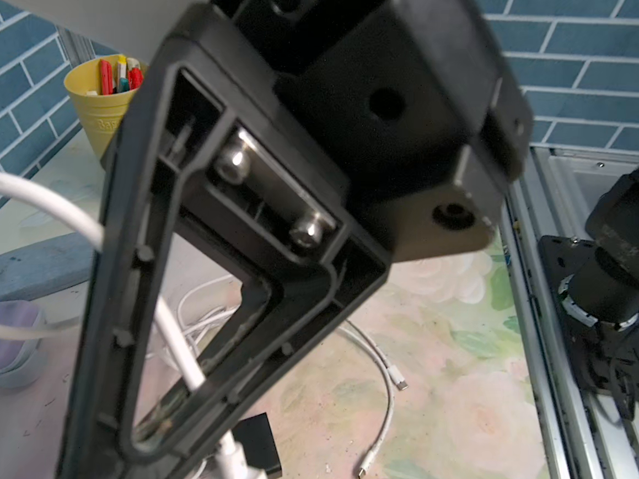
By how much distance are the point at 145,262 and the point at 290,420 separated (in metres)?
0.30

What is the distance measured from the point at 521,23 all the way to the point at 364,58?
60.3 centimetres

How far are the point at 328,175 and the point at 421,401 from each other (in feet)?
1.07

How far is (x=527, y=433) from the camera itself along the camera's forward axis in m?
0.34

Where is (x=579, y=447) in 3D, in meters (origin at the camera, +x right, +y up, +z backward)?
(0.226, -0.172, -0.336)

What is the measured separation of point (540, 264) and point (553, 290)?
4.4 centimetres

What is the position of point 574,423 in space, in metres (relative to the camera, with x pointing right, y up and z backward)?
(0.230, -0.158, -0.350)

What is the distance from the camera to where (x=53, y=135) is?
1.942 feet

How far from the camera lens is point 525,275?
1.543 ft

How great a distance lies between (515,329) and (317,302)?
40.4 cm

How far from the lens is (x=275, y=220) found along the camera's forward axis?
3.18 inches

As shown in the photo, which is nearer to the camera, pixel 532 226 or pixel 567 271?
pixel 567 271

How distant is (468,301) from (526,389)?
0.336 ft

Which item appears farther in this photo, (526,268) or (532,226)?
(532,226)

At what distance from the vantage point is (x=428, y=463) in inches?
12.34

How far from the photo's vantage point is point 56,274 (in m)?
0.39

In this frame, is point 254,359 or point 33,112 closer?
point 254,359

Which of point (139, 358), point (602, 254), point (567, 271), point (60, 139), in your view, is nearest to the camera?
point (139, 358)

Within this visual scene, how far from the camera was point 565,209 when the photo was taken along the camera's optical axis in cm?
55.6

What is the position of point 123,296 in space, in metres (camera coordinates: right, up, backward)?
(-0.034, -0.009, -0.060)

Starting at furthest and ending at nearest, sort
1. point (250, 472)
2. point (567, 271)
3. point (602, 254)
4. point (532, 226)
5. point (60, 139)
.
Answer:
point (60, 139) → point (532, 226) → point (567, 271) → point (602, 254) → point (250, 472)

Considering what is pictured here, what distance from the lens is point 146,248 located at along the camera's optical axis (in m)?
0.06

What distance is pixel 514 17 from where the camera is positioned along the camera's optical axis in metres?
0.55
